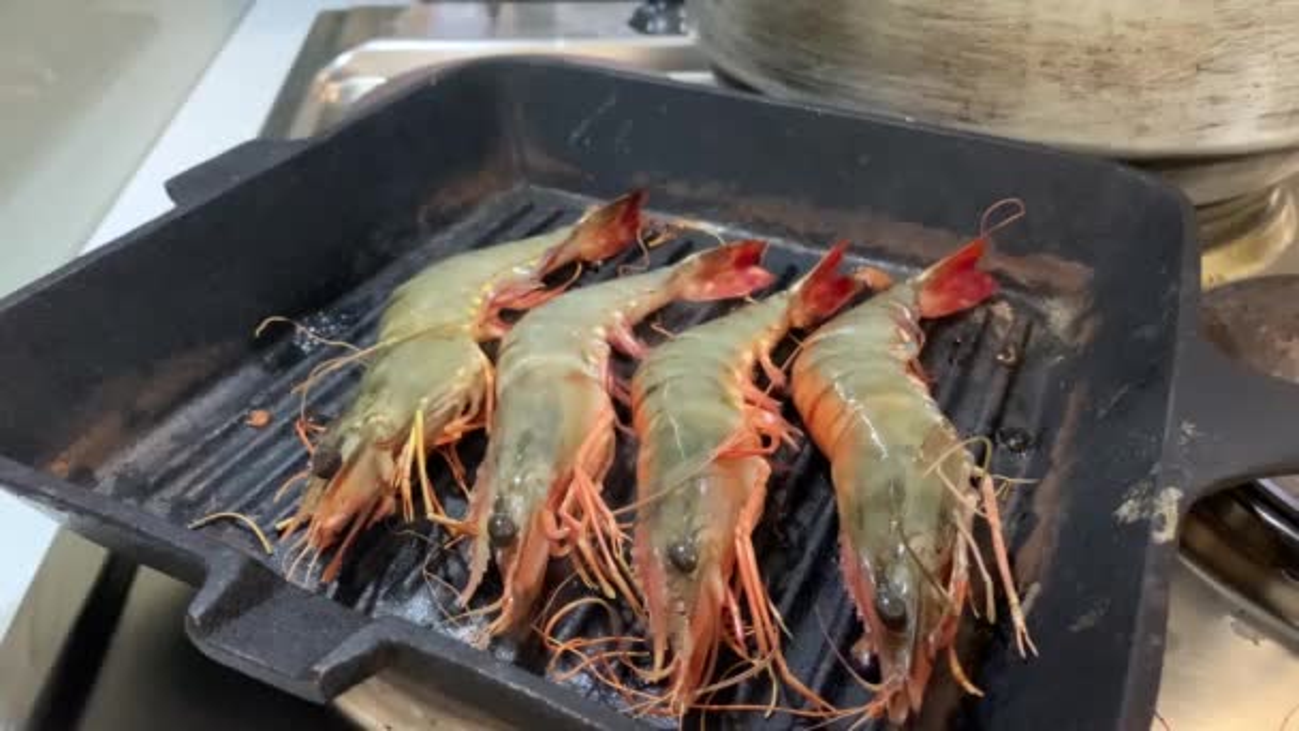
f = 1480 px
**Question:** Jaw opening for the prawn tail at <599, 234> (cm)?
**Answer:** My estimate is 2.0 cm.

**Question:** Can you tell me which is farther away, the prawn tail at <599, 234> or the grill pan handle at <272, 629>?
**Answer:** The prawn tail is further.

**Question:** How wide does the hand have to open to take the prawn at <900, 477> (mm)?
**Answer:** It measures about 48 mm.

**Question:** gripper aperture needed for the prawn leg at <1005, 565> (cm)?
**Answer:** Somewhere near 0.3 cm.

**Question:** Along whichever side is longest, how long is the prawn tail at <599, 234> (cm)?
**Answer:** My estimate is 4.9 cm.

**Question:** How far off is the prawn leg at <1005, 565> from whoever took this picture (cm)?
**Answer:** I'd say 43.0 cm.

